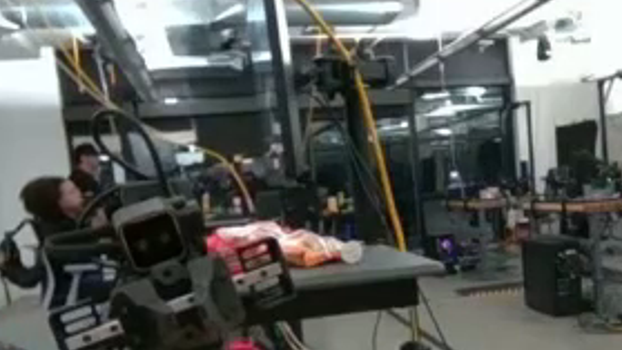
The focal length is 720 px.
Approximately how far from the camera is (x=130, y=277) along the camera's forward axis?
1.952 feet

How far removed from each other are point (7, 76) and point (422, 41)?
2.823 metres

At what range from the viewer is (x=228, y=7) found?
17.583 ft

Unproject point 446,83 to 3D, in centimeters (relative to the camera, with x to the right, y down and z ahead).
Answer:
(104.4, -68.9, 549.2)

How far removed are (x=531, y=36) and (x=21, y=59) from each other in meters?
3.513

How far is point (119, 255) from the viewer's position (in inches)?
23.71

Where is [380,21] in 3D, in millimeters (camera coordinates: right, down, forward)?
(522, -1095, 5348)

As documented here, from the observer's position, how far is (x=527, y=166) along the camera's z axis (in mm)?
5317

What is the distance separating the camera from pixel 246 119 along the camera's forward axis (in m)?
5.467

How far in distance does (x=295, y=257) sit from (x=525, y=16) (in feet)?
14.793

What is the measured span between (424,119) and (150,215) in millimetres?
5049

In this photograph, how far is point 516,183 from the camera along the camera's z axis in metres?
5.354

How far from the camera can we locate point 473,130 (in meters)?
5.467

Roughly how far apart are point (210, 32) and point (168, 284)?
4.981 m

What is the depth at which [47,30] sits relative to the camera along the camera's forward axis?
5115mm

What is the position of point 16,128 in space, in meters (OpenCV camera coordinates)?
(-1.889, -0.282, 5.234)

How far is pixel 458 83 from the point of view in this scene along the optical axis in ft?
17.976

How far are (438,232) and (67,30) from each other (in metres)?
2.878
